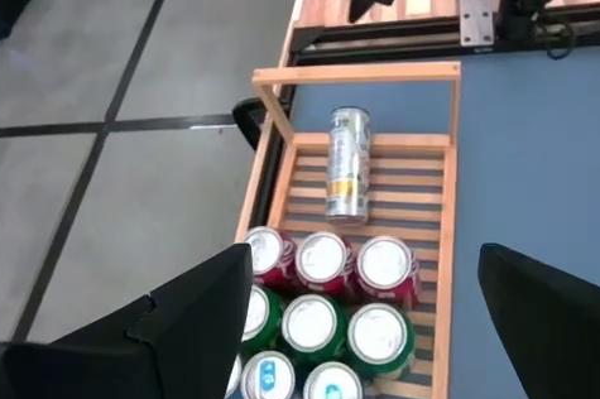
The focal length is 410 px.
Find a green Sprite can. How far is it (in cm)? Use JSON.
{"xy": [315, 321], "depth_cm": 39.4}
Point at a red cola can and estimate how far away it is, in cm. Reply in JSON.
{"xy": [388, 260], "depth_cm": 40.7}
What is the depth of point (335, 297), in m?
0.435
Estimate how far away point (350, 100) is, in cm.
68.5
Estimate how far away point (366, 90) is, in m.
0.688
